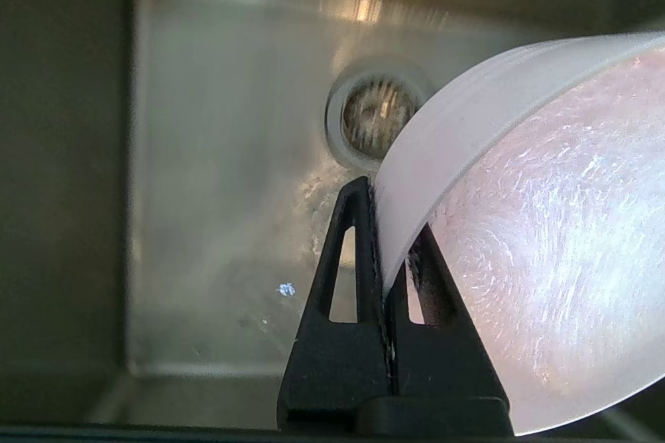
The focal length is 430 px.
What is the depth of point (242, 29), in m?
0.404
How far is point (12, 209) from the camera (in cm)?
21.6
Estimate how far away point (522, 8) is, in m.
0.394
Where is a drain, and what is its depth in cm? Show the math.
Position in the image: (382, 89)
Opposite edges: (334, 155), (401, 63)
Span in the image = √((401 − 334)² + (155 − 63)²) = 114 px
True span ≈ 11.6 cm
Depth = focal length × true span / span in the image = 430 × 11.6 / 114 = 43.8 cm
